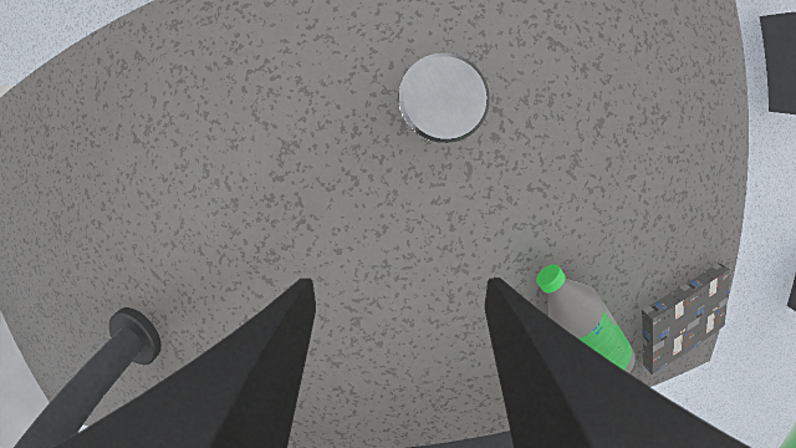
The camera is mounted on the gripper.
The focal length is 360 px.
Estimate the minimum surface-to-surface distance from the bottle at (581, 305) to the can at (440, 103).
17 cm
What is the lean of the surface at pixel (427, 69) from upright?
89°
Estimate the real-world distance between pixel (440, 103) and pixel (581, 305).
26 cm
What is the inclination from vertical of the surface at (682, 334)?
90°
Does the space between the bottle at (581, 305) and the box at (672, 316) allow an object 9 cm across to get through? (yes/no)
No
